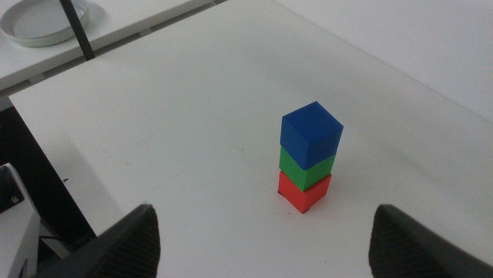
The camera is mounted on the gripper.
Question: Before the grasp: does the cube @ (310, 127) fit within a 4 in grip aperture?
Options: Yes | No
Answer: Yes

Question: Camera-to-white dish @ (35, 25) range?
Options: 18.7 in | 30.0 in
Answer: 30.0 in

